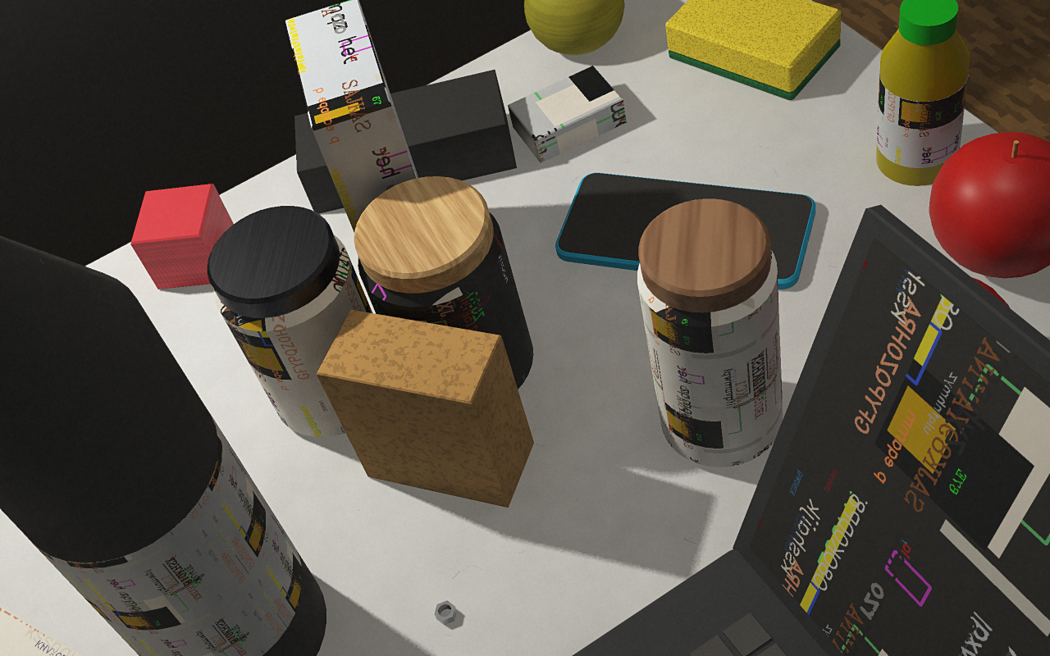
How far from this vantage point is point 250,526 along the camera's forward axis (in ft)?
1.858

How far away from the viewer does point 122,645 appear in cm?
66.8

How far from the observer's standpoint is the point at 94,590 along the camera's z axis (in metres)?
0.537

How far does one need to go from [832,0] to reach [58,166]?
1.315 meters

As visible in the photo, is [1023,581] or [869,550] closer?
[1023,581]

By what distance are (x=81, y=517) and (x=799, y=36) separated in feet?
1.785

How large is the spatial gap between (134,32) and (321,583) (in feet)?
1.744

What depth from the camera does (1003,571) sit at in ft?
1.593

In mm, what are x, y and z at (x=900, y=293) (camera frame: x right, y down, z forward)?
(144, -13, 497)

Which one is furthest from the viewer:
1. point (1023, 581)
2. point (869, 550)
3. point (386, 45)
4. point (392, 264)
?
point (386, 45)

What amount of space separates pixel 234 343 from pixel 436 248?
20.5cm

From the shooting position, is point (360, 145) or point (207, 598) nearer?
point (207, 598)

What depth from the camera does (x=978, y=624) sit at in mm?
503

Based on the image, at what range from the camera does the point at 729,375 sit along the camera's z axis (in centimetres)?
60.5

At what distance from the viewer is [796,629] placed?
597 mm

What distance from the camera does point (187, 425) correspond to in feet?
1.674

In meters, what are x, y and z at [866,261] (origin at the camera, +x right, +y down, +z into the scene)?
(0.134, -0.026, 0.509)

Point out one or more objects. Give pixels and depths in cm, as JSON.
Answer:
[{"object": "bottle", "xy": [921, 93], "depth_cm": 71.3}, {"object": "jar", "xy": [713, 330], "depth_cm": 57.7}]
